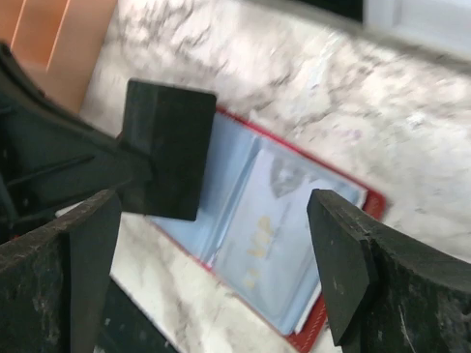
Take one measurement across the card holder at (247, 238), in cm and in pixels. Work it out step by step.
Real span ≈ 9.7 cm
Edges: (229, 285), (305, 153)
Span in the image = √((305 - 229)² + (285 - 153)²) = 152 px
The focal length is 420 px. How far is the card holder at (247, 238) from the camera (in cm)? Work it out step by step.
Distance = focal length × real span / span in the image = 420 × 9.7 / 152 = 26.8 cm
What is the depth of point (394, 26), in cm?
19.0
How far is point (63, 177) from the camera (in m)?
0.243
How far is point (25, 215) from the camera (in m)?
0.234
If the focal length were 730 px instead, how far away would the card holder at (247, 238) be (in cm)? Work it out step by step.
Distance = focal length × real span / span in the image = 730 × 9.7 / 152 = 46.6 cm
